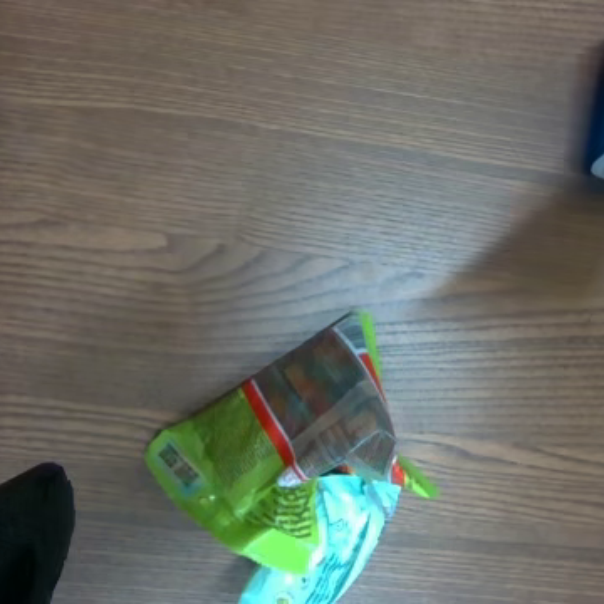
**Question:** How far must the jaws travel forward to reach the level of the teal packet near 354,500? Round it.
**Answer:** 0.18 metres.

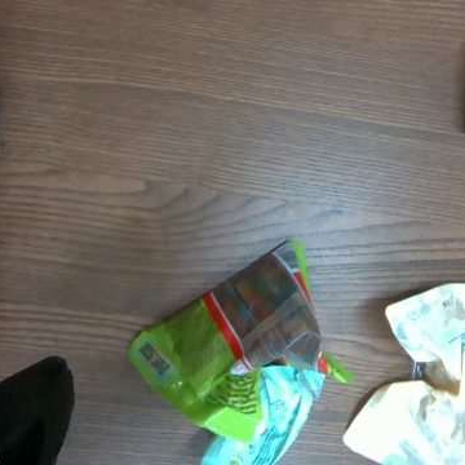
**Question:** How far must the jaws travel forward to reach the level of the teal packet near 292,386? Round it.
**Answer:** 0.18 metres.

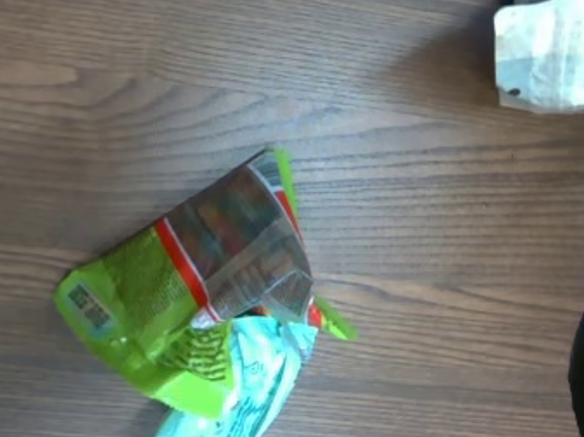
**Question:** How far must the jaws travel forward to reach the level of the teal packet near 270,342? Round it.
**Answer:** 0.18 metres.

